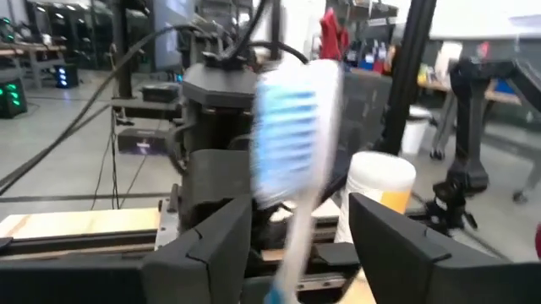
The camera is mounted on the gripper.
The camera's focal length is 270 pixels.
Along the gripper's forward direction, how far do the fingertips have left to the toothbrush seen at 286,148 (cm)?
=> About 1.9 cm.
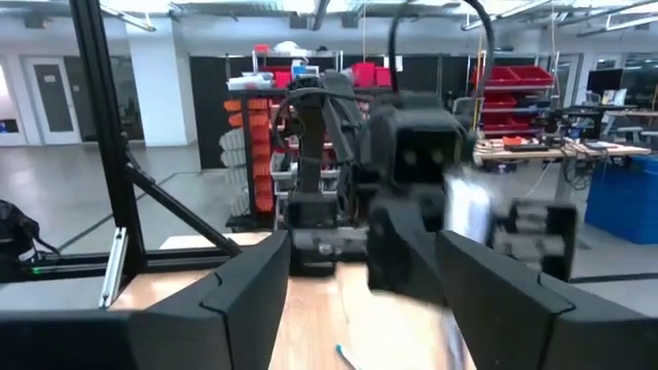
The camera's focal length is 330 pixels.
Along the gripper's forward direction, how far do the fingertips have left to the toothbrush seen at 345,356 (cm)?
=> About 26.1 cm.
